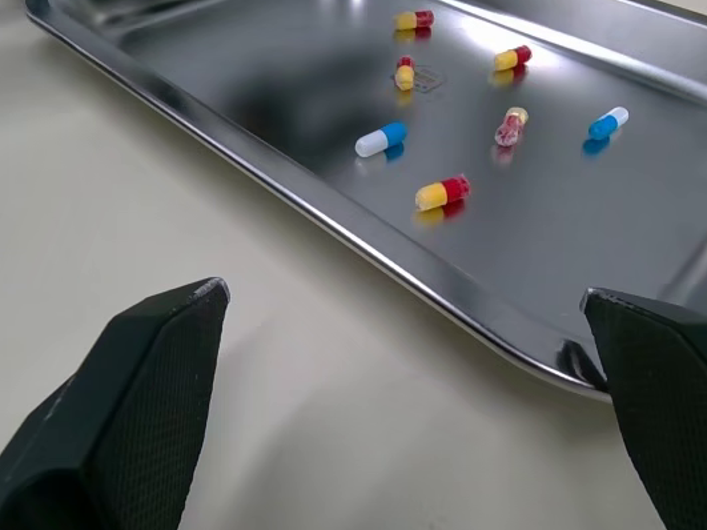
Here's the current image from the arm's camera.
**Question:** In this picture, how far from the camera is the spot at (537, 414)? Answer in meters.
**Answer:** 0.120 m

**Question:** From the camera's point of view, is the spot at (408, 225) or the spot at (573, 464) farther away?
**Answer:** the spot at (408, 225)

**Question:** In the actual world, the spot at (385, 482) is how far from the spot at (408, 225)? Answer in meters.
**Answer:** 0.083 m

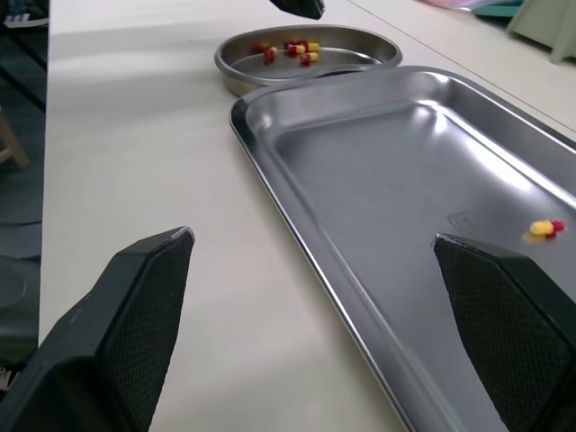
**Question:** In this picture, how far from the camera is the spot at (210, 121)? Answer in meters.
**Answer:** 0.266 m

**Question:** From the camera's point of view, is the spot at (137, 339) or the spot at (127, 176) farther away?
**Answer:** the spot at (127, 176)

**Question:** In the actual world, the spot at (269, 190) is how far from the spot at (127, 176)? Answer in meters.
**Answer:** 0.096 m

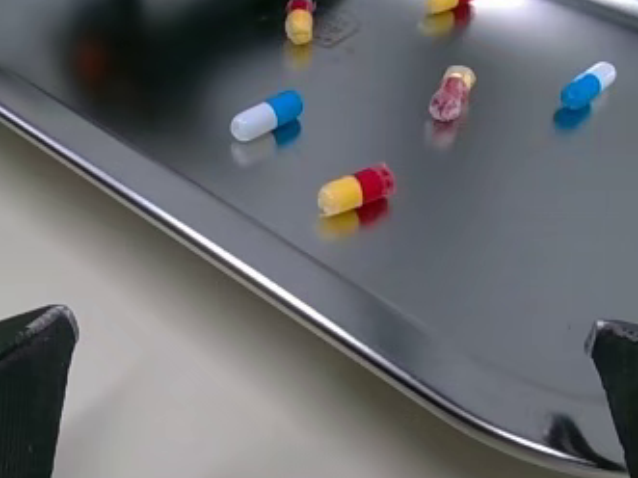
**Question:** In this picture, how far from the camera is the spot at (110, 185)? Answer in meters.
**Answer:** 0.145 m

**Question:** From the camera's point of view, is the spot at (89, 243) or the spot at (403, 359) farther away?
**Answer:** the spot at (89, 243)

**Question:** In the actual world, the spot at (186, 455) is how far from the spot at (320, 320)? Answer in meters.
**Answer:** 0.033 m

